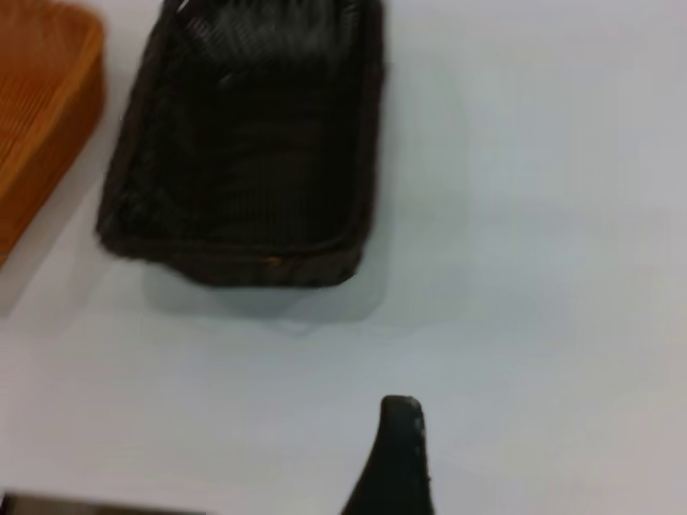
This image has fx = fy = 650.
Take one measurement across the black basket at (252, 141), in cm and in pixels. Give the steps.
True size ≈ 19.1 cm
Opposite edges: (120, 130), (377, 149)
Size in pixels = √((377 − 120)² + (149 − 130)²) = 258 px
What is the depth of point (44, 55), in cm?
60.7
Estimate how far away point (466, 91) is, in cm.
60.7
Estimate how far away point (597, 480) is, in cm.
44.0
